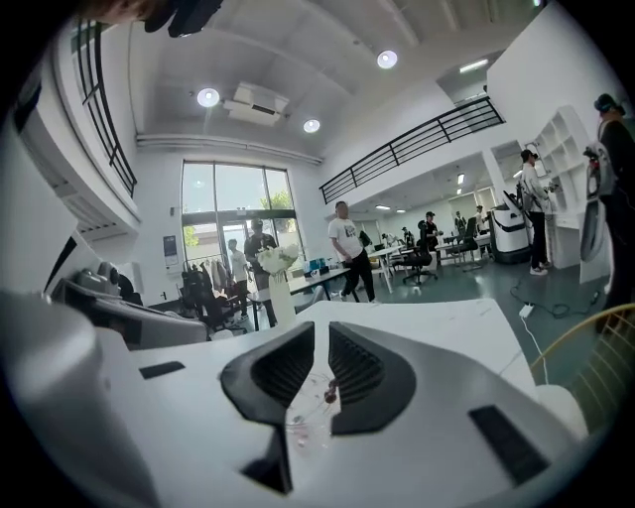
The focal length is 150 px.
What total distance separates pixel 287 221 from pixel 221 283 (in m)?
2.801

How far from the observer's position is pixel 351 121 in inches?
162.84

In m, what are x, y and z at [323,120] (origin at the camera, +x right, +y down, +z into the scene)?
(0.109, -4.766, 4.418)

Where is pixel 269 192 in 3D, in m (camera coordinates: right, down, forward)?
(-1.711, -1.953, 4.646)

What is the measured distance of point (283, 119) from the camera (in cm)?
403.8

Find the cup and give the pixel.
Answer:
[306, 415]

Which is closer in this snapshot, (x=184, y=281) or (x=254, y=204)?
(x=184, y=281)

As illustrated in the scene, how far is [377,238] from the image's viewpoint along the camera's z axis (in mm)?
7374

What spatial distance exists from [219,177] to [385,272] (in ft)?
16.341

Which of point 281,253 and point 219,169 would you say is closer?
point 281,253

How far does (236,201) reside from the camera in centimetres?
390.9

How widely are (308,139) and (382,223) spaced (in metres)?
5.174

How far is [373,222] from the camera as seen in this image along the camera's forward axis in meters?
7.378

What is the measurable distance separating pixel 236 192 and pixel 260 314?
11.328ft

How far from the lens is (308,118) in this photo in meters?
4.237

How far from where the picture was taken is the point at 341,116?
4.260 m

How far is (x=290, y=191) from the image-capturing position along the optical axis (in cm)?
515.7

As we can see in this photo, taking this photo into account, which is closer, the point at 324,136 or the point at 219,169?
the point at 219,169
